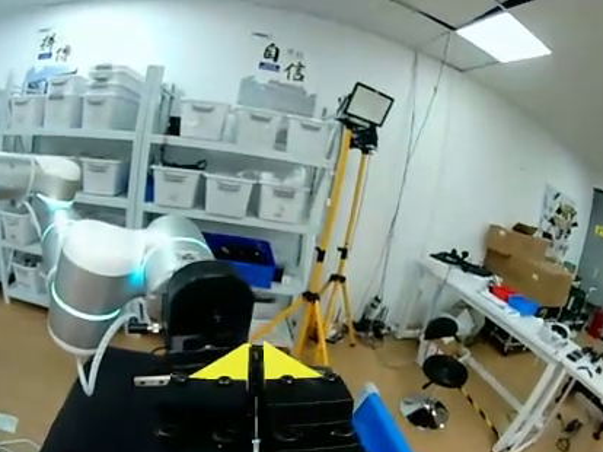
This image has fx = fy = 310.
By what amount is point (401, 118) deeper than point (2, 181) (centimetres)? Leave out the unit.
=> 212
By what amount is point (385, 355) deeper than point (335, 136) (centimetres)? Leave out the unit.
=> 51
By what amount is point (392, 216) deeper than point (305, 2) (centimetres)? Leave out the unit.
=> 70
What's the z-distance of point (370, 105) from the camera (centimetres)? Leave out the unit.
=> 162
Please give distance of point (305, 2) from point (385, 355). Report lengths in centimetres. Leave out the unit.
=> 291
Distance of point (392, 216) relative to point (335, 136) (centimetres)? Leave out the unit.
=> 110
